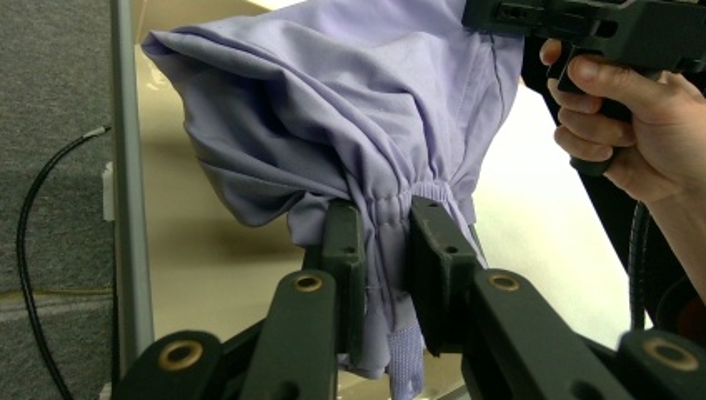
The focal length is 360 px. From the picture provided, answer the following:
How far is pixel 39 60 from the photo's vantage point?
84.3 cm

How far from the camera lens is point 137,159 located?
125 mm

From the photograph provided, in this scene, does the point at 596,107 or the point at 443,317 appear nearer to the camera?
the point at 443,317

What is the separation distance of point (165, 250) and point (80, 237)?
0.73 meters

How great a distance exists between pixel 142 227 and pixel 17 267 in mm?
804

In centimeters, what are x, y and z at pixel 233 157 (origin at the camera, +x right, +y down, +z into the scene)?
(-3.6, -1.3, 11.1)

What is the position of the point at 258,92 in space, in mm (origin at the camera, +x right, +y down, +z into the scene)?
(-31, -35, 117)

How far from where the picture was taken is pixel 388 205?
106 millimetres

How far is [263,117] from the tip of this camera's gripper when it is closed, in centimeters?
5.1

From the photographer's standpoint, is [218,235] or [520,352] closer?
[520,352]

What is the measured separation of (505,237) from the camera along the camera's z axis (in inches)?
17.83

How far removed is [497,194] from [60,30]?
1096 mm

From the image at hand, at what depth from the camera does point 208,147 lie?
11.1cm

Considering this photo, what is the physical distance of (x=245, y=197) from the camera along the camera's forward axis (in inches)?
4.96

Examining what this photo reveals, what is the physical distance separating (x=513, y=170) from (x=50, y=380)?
87.6 centimetres

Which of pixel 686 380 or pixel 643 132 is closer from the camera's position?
pixel 686 380

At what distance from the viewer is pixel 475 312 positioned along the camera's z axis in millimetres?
71

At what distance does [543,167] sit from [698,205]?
428 mm

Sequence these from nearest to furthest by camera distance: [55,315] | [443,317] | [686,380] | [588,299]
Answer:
[686,380] → [443,317] → [588,299] → [55,315]

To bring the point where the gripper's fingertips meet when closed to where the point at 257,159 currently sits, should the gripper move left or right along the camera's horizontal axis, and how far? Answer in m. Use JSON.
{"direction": "left", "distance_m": 0.040}

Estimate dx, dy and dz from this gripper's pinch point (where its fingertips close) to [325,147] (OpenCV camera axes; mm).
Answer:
(-18, -24, 1)

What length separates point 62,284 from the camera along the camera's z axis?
70.6 cm

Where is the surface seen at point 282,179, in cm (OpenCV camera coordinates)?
(-2.2, -0.7, 11.2)

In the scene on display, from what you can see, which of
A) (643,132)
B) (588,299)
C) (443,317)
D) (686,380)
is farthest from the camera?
(588,299)

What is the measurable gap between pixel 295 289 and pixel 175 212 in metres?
0.17

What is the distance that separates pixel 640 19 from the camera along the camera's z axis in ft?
0.58

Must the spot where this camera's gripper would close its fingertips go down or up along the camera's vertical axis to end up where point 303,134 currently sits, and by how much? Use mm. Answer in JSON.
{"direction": "up", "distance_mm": 27}
